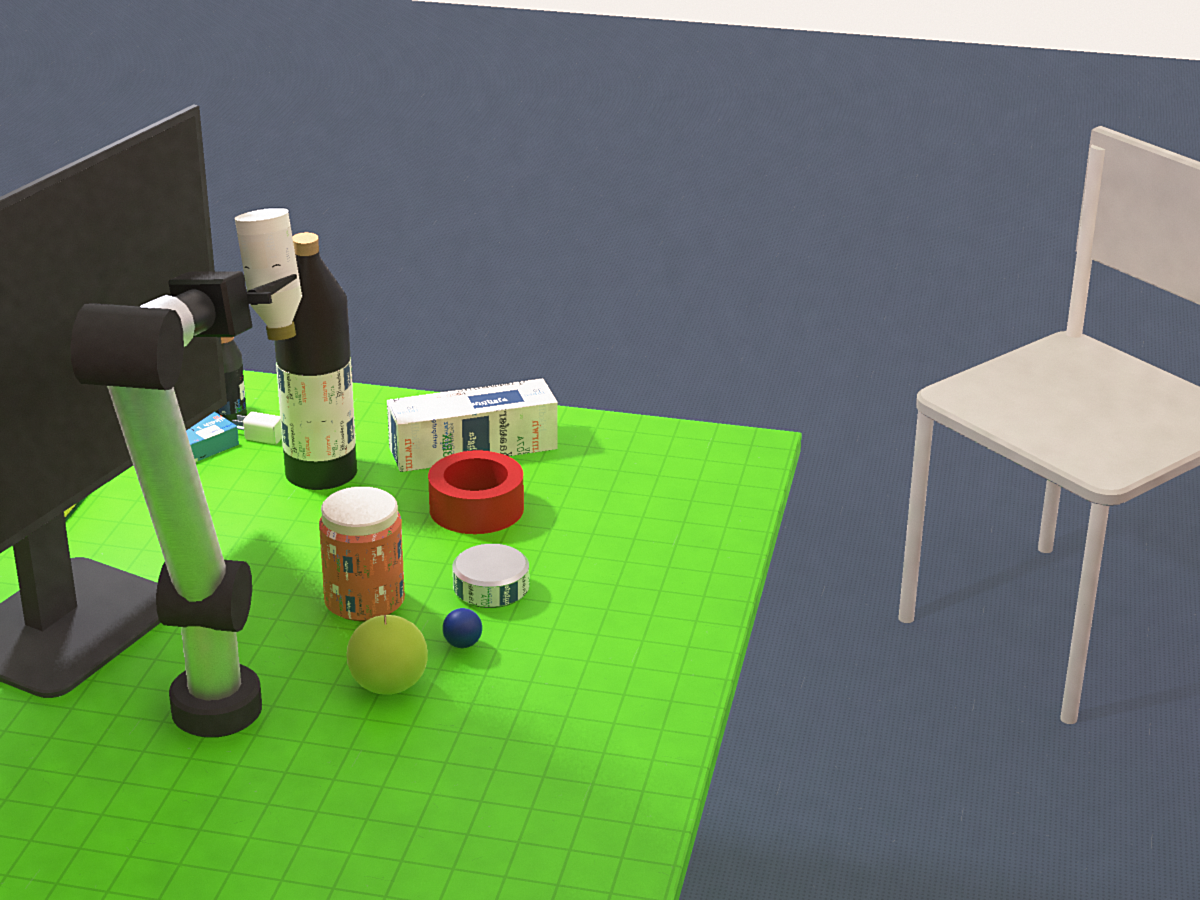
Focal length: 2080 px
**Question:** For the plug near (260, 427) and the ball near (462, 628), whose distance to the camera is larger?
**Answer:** The plug

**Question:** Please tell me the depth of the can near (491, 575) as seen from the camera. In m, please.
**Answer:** Around 2.29 meters

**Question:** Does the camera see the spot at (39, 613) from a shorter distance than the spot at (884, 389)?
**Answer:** Yep

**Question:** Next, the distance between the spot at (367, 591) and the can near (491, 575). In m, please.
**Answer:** Around 0.14 meters

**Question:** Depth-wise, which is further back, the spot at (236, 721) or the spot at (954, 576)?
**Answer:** The spot at (954, 576)

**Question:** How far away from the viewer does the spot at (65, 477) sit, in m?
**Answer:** Around 2.18 meters

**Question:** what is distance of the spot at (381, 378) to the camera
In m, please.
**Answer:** Around 4.58 meters

